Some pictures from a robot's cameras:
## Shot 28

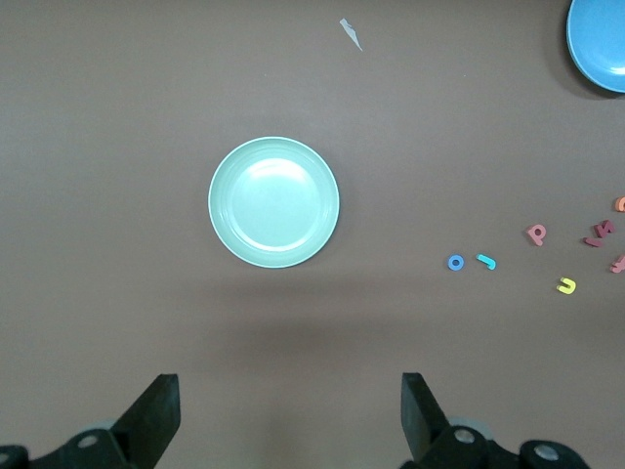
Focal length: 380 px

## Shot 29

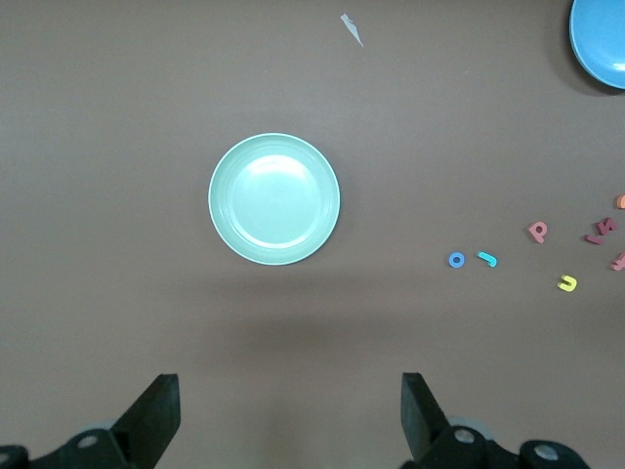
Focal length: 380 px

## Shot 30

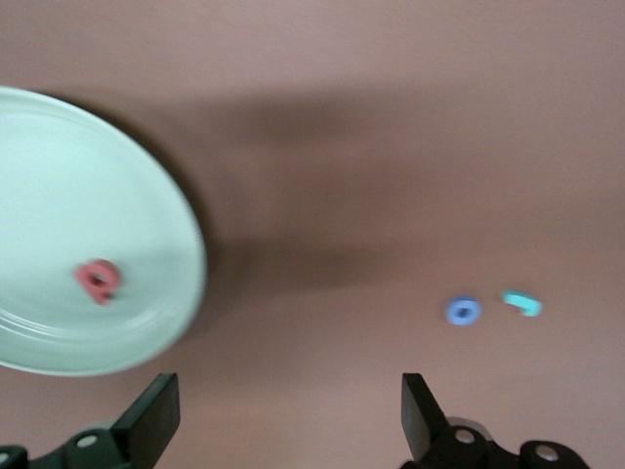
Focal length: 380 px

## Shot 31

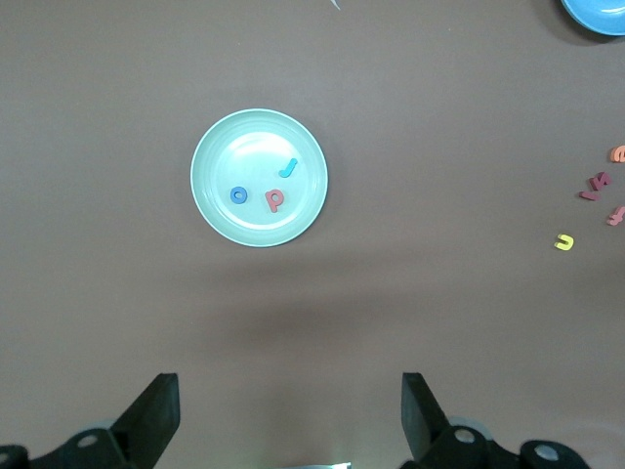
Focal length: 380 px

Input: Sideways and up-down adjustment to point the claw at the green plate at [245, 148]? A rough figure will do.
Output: Left by 9 centimeters, up by 16 centimeters.
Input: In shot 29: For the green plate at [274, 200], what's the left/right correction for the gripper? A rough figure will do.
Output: Left by 5 centimeters.
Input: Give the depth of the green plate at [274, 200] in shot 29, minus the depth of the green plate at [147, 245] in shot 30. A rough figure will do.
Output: 33 centimeters.
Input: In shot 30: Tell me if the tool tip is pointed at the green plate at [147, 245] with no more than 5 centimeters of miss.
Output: Nope.
